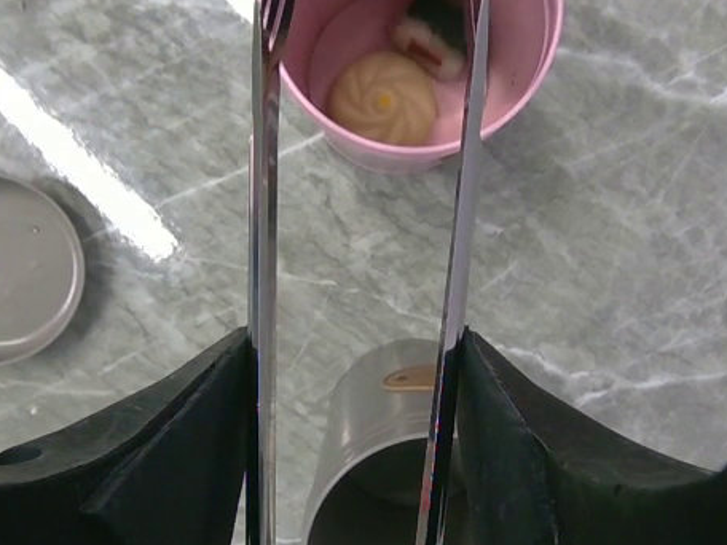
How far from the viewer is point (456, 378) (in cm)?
12.9

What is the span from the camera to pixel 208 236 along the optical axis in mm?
382

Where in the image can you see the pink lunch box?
(525,29)

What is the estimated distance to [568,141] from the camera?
370 mm

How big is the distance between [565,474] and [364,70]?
30.4 cm

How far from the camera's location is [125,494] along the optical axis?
0.072 metres

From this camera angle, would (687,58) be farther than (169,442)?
Yes

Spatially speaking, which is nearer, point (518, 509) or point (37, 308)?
point (518, 509)

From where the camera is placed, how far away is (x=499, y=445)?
9.0 cm

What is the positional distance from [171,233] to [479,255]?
0.187 m

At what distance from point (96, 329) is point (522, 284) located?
263 mm

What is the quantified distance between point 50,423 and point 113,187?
0.509 ft

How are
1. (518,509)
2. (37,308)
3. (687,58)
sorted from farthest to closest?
(37,308)
(687,58)
(518,509)

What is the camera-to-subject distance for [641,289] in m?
0.379

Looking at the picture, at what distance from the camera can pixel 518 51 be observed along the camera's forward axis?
0.827ft

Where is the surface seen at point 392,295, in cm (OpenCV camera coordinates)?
(1.8, 1.4, 38.3)

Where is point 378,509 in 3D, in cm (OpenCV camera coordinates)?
(0.9, 14.4, 38.2)

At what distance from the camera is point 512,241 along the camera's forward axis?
0.378 m
